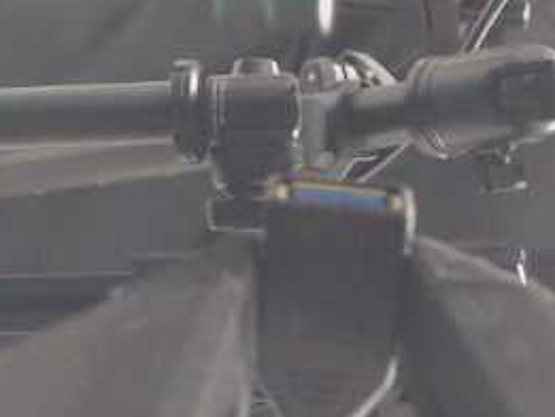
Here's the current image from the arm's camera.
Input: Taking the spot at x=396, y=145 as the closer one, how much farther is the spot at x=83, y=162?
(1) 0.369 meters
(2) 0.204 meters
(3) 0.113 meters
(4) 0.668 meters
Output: (3)
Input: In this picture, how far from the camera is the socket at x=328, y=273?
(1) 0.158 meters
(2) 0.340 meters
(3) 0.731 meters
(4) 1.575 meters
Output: (1)
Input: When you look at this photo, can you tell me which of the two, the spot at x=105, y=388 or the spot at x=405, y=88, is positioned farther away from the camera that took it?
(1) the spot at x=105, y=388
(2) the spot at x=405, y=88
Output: (2)
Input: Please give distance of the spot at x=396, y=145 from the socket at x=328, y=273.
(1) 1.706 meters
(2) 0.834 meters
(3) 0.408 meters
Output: (3)
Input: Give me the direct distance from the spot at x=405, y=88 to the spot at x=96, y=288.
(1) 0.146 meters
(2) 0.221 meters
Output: (1)
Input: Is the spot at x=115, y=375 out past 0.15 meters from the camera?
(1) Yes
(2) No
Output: (2)
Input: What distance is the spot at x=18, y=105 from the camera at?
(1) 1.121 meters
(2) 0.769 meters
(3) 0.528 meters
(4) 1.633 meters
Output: (3)
